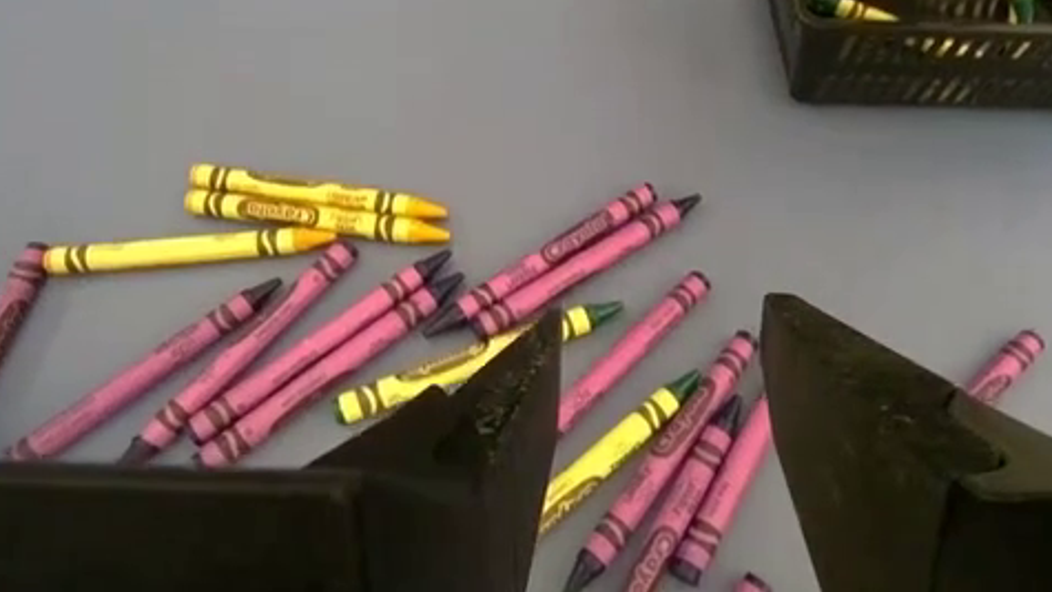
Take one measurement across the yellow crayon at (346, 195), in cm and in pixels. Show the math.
Real size ≈ 9.2 cm
Edge pixels: (191, 174), (446, 210)
Size in pixels = sqrt((446 - 191)^2 + (210 - 174)^2) = 258 px
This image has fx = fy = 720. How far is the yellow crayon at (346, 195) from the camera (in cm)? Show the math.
Distance = focal length * real size / size in pixels = 720 * 9.2 / 258 = 25.7 cm
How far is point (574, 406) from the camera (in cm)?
20.9
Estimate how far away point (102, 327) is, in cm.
22.5
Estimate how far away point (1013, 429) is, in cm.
6.5
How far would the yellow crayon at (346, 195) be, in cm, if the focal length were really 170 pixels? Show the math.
Distance = focal length * real size / size in pixels = 170 * 9.2 / 258 = 6.1 cm
